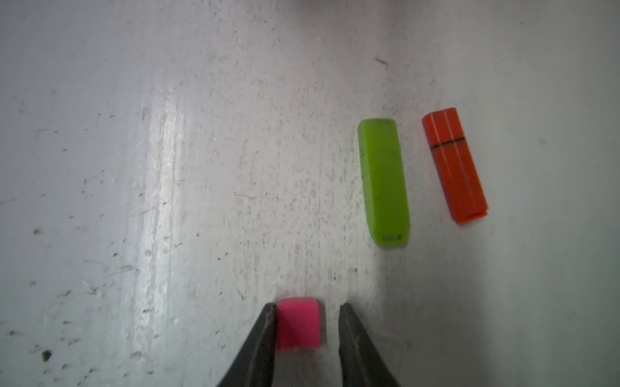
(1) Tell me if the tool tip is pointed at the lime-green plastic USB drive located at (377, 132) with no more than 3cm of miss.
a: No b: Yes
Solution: a
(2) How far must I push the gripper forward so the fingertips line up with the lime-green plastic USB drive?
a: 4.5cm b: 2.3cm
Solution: a
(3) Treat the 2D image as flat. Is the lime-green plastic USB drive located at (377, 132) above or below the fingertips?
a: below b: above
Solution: b
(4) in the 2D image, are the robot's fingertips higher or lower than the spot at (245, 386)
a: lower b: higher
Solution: b
